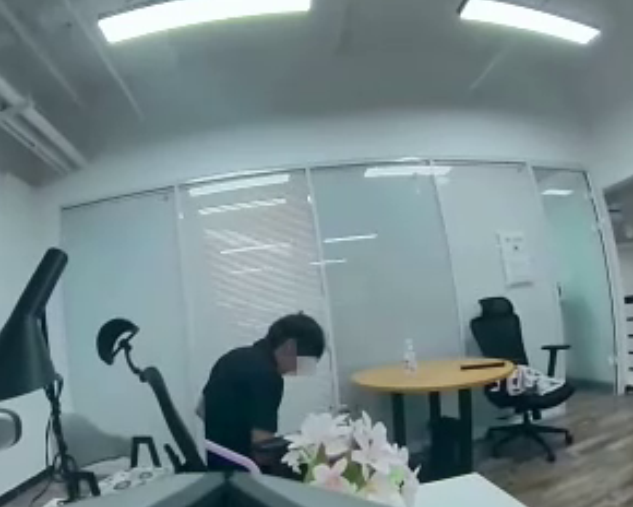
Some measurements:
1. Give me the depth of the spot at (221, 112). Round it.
Approx. 277 cm
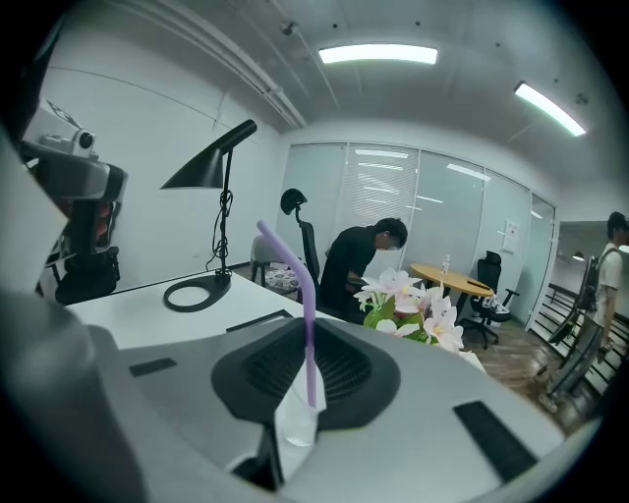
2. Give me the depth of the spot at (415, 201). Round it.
Approx. 180 cm
